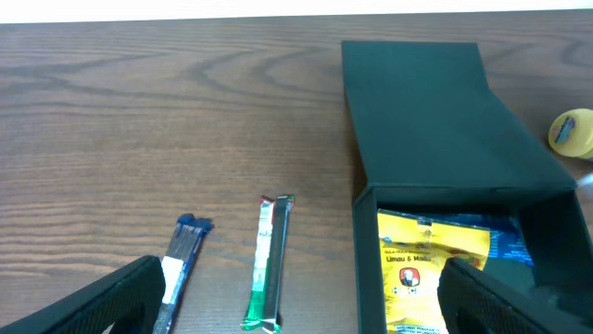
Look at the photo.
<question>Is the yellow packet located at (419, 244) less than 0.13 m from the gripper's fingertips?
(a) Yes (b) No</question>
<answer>(b)</answer>
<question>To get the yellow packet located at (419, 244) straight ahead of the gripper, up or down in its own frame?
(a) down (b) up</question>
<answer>(a)</answer>
